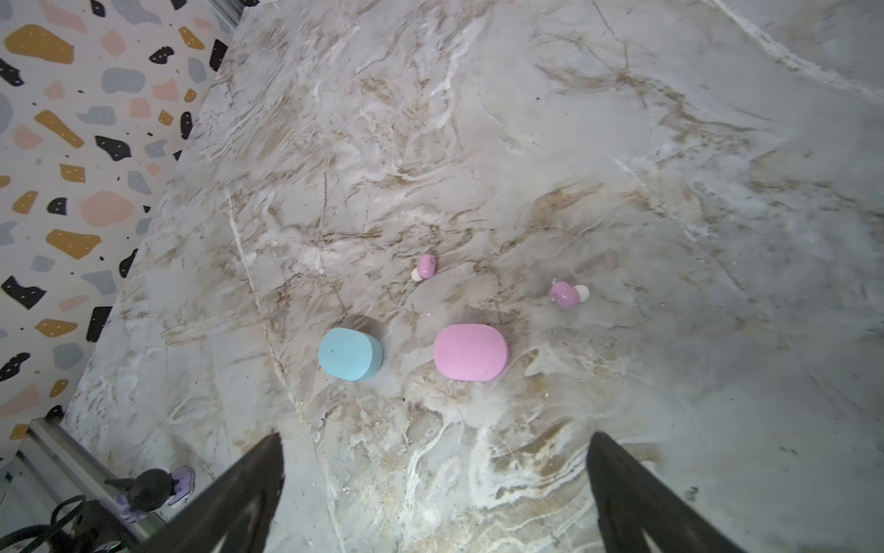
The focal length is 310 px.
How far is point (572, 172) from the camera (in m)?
0.275
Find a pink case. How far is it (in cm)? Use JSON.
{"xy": [470, 351], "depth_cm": 23.7}
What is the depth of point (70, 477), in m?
0.400
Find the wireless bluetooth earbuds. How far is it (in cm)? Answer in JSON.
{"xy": [424, 266], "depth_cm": 28.7}
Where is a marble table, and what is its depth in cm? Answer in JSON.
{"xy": [671, 167], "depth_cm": 24.7}
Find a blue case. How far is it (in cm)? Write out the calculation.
Location: (348, 353)
Edges: (320, 345), (381, 365)
Size in the image = sqrt((381 - 320)^2 + (365 - 345)^2) = 64 px
Actual size ≈ 6.0 cm
Depth = focal length * actual size / size in the image = 310 * 6.0 / 64 = 29.1 cm
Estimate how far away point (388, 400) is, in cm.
27.8
